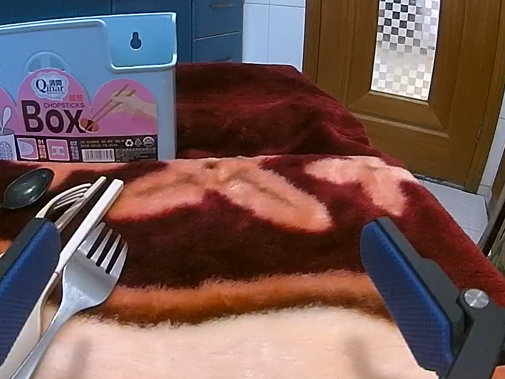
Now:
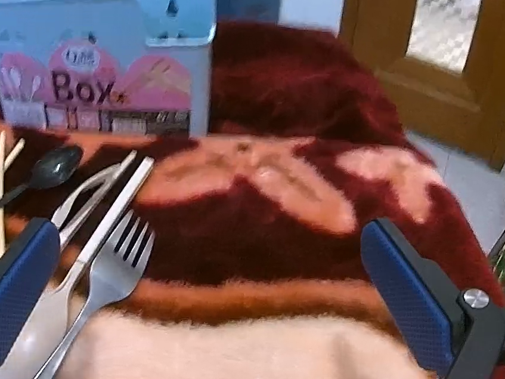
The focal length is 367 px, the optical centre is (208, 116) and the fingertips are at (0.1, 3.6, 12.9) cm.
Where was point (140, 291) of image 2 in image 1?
[115, 297]
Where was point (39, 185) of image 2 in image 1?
[10, 205]
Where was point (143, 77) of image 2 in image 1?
[110, 102]
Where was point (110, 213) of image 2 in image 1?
[83, 226]
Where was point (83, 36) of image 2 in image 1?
[52, 64]
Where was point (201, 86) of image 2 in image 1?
[166, 110]
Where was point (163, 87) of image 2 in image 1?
[129, 112]
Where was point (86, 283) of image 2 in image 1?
[59, 291]
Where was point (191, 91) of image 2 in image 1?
[157, 115]
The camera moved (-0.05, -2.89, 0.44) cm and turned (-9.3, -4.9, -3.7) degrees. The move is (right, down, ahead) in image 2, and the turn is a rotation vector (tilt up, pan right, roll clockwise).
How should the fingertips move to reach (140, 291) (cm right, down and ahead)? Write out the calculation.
Match in image 1: (115, 297)
Lens distortion: noticeable, but triangulation still works here
Corrected for the turn = (115, 297) rotated by (9.3, 4.9, 3.7) degrees = (144, 221)
Parallax in y = 221 − 291 = -70 px
Pixels from centre = 221 − 116 = 105 px
Depth = (focal length × move down − pixels from centre × move ahead) ÷ parallax = (367 × (-2.89) − 105 × 0.44) ÷ (-70) = (-1060.63 − 46.2) ÷ (-70) = -1106.83 ÷ (-70) = 15.8 cm
Right of the camera ≈ -3.3 cm
Down from the camera ≈ 8.3 cm
Offset = (right, down, depth) − fingertips = (-3.3, 8.3, 15.8) − (0.1, 3.6, 12.9) = (-3.4, 4.7, 2.9) cm
Is that point where the fingertips would close? no
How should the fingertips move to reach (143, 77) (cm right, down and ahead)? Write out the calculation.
Match in image 1: (110, 102)
Lens distortion: small
Corrected for the turn = (110, 102) rotated by (9.3, 4.9, 3.7) degrees = (144, 37)
Parallax in y = 37 − 77 = -40 px
Pixels from centre = 37 − 116 = -79 px
Depth = (focal length × move down − pixels from centre × move ahead) ÷ parallax = (367 × (-2.89) − (-79) × 0.44) ÷ (-40) = (-1060.63 − (-34.76)) ÷ (-40) = -1025.87 ÷ (-40) = 25.6 cm
Right of the camera = (x − centre x) × depth ÷ focal length = (143 − 208) × 25.6 ÷ 367 = -4.5 cm
Down from the camera = (y − centre y) × depth ÷ focal length = (77 − 116) × 25.6 ÷ 367 = -2.7 cm
Offset = (right, down, depth) − fingertips = (-4.5, -2.7, 25.6) − (0.1, 3.6, 12.9) = (-4.6, -6.3, 12.7) cm
Is that point where the fingertips would close? no
